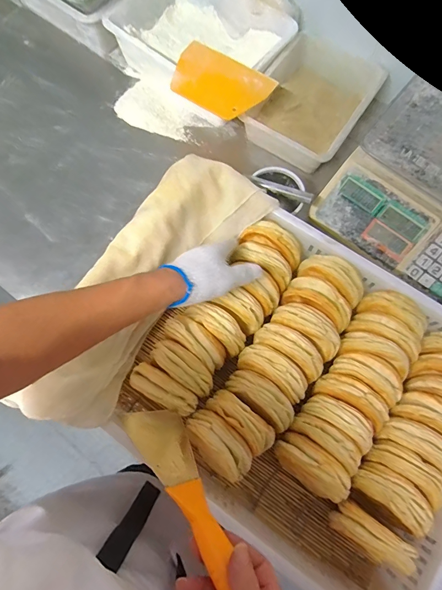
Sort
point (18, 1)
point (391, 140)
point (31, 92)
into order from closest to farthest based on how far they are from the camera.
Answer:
1. point (391, 140)
2. point (31, 92)
3. point (18, 1)

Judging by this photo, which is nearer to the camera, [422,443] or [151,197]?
[422,443]

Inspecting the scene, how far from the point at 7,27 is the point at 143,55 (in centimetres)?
44.1

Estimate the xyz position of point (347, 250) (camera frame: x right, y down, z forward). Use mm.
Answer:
(202, -72, 566)

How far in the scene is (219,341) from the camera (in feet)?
1.707

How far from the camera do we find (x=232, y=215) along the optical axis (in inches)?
23.13

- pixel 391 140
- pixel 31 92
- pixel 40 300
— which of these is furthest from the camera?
pixel 31 92

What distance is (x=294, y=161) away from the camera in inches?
28.84

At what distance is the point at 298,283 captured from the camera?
22.33 inches

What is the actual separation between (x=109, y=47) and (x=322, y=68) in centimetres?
50.2

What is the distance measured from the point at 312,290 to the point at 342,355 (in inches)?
4.26

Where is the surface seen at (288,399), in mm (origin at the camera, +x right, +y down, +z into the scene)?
(95, 148, 501)

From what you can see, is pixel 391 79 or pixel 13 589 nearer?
pixel 13 589

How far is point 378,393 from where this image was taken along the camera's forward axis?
49.1 cm

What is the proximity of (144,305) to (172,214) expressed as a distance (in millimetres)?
206

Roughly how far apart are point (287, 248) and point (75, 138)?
529 millimetres

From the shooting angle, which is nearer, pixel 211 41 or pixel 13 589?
pixel 13 589

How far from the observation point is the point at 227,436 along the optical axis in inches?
18.73

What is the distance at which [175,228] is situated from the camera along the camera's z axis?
574 mm

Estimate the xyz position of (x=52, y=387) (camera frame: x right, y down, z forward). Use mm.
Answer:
(-229, 126, 482)

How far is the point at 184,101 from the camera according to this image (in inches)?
30.91

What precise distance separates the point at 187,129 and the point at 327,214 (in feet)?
1.210

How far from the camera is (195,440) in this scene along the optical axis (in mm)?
483
